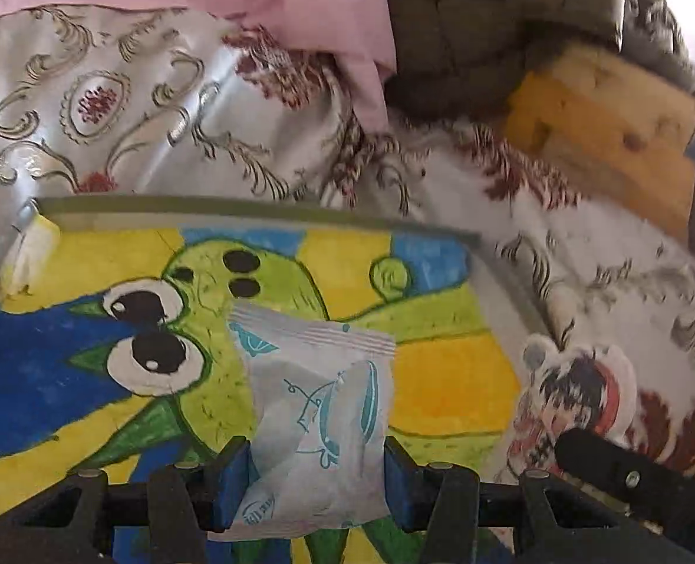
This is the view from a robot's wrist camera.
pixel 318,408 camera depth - 5 inches
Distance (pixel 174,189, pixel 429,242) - 8 inches
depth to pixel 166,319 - 10 inches
